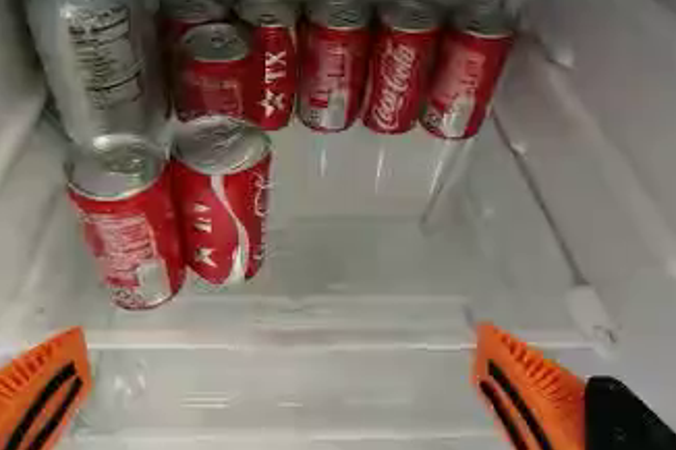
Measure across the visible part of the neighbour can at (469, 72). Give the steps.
Actual span ≈ 4.9 cm
Endpoints: (439, 62), (496, 81)
Span in the image = √((496 − 439)² + (81 − 62)²) = 60 px
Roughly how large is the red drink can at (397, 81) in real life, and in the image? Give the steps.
Actual span ≈ 11.0 cm
Endpoints: (388, 134), (413, 1)
Span in the image = √((413 − 388)² + (134 − 1)²) = 135 px
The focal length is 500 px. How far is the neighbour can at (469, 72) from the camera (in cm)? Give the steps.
Distance from the camera = focal length × actual span ÷ span in the image = 500 × 4.9 ÷ 60 = 40.8 cm
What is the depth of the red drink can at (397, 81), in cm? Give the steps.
Distance from the camera = focal length × actual span ÷ span in the image = 500 × 11.0 ÷ 135 = 40.7 cm
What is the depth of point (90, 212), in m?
0.265
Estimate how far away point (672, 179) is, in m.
0.271
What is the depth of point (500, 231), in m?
0.456
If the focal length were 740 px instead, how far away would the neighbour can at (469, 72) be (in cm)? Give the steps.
Distance from the camera = focal length × actual span ÷ span in the image = 740 × 4.9 ÷ 60 = 60.4 cm
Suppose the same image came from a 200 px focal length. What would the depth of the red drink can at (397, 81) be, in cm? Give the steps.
Distance from the camera = focal length × actual span ÷ span in the image = 200 × 11.0 ÷ 135 = 16.3 cm
